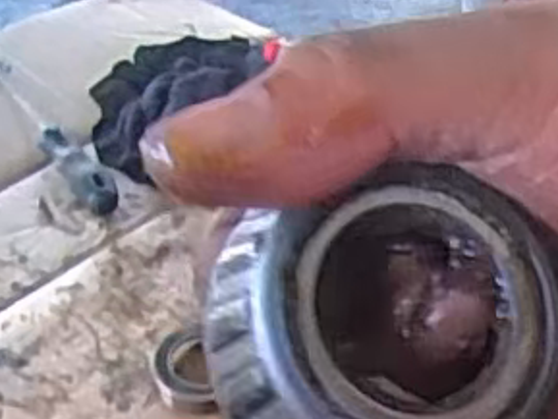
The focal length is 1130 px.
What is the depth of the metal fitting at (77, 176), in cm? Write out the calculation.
Edge pixels: (40, 134), (117, 208)
Physical size ~ 7.9 cm
Size in pixels = sqrt((117 - 40)**2 + (208 - 134)**2) = 107 px
Distance = focal length * physical size / size in pixels = 1130 * 7.9 / 107 = 83.4 cm
